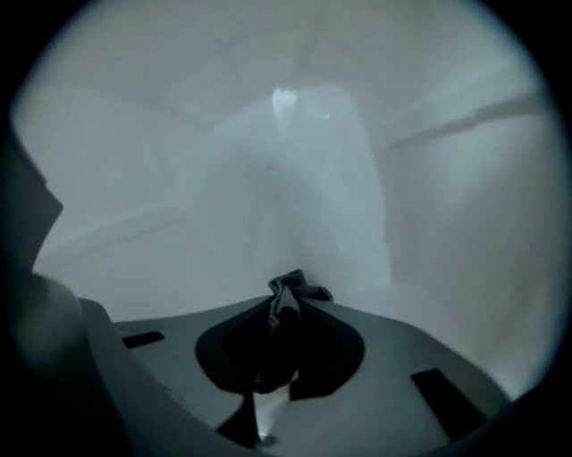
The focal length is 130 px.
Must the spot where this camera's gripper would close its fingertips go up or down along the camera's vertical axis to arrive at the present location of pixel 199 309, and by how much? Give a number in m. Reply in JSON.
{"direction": "down", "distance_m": 0.044}

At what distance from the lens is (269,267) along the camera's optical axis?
11.4 cm

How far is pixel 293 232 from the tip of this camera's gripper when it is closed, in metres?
0.051

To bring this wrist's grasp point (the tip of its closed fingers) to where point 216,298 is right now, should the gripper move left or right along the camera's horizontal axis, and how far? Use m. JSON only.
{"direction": "left", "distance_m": 0.066}

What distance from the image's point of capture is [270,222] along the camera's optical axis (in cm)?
10.7

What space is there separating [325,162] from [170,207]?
0.484 ft

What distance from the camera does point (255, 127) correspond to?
0.091 metres

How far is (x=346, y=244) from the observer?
10.7cm

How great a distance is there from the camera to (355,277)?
0.365ft

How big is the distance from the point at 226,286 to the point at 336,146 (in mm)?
157

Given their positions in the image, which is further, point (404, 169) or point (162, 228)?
point (162, 228)

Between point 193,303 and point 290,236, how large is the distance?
5.57 inches

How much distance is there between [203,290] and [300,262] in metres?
0.109

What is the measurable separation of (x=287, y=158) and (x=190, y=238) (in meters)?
0.113

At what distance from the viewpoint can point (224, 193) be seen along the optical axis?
10.4 centimetres

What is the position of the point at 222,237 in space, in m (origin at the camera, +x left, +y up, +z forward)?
(0.056, -0.009, 0.112)

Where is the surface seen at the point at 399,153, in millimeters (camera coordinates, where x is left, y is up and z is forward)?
(-88, 57, 79)

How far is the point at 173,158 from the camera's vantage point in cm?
9.9

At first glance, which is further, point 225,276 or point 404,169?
point 225,276

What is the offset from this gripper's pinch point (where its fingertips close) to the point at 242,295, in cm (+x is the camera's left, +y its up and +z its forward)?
(3.5, -1.4, 1.5)

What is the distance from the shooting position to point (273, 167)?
0.322 feet

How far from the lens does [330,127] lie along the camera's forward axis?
0.284 ft

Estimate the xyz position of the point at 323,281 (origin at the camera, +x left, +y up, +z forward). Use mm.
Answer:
(-33, -48, 114)

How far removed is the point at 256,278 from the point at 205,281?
5.8 cm
